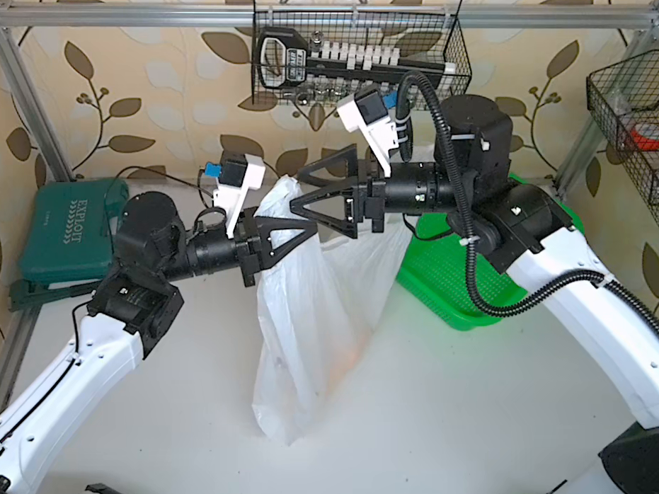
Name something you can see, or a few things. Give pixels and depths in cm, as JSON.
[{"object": "red tape roll", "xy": [649, 136], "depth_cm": 82.8}]
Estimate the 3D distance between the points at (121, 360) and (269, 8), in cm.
68.5
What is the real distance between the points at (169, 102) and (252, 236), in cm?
63.0
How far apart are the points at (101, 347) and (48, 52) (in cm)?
75.3
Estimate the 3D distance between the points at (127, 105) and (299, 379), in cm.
72.3
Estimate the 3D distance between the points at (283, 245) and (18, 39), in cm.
74.2
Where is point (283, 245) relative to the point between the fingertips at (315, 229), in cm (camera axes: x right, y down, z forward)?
-3.9, 2.0, 0.2
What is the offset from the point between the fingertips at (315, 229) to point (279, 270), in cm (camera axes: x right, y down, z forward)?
-4.3, 5.0, 1.3
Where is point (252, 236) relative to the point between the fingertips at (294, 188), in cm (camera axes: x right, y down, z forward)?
-4.7, 5.5, -2.8
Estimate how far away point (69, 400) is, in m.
0.47
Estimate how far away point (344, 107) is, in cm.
53.8
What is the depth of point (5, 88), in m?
1.04
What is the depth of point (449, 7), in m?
0.94
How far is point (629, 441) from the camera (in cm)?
46.4
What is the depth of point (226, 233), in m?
0.59
